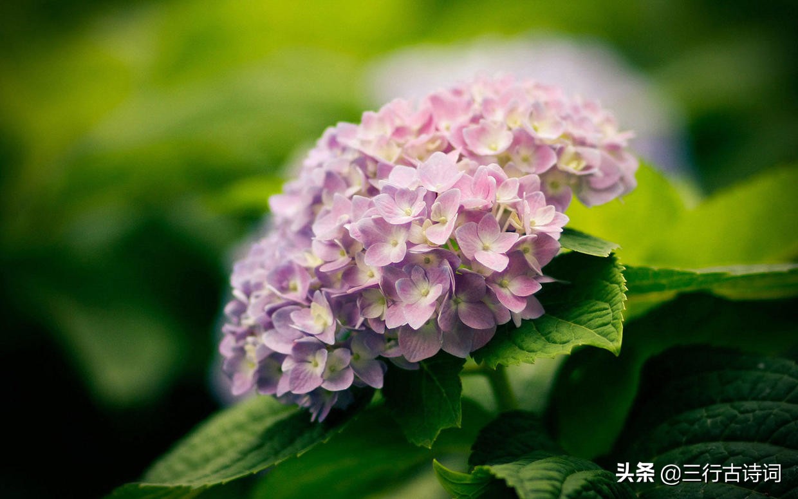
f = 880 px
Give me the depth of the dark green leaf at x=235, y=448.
~32.5 centimetres
